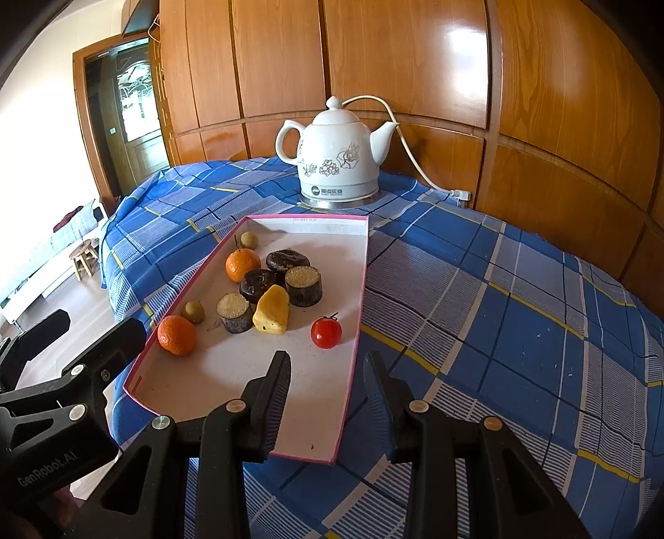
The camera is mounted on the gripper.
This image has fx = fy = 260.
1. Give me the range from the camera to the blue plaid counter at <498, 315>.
0.238 m
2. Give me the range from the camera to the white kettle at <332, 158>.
0.369 m
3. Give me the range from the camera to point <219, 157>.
0.921 m
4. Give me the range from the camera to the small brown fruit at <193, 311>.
0.235 m
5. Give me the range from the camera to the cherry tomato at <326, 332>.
0.203 m
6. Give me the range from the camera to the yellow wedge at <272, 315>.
0.212 m
